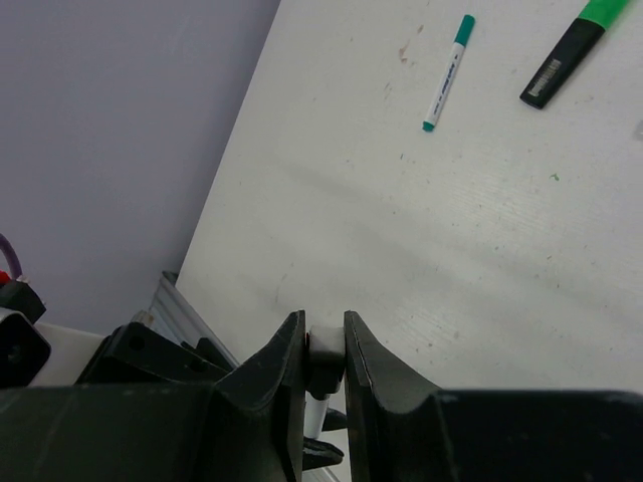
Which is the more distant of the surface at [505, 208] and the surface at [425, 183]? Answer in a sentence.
Of the surface at [505, 208] and the surface at [425, 183], the more distant from the viewpoint is the surface at [425, 183].
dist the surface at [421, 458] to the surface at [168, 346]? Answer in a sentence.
Taking depth into account, the surface at [421, 458] and the surface at [168, 346] are 201 mm apart.
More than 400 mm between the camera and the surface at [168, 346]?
No.
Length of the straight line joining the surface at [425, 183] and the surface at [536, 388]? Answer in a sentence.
As the crow flies, the surface at [425, 183] to the surface at [536, 388] is 217 mm.
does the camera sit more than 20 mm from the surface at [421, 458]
Yes.
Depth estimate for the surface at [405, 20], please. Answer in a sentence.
Along the camera's viewing axis, the surface at [405, 20] is 466 mm out.
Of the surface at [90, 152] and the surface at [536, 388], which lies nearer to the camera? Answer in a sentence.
Of the surface at [90, 152] and the surface at [536, 388], the camera is closer to the surface at [536, 388].
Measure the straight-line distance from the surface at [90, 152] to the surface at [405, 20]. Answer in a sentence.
As the crow flies, the surface at [90, 152] to the surface at [405, 20] is 486 mm.
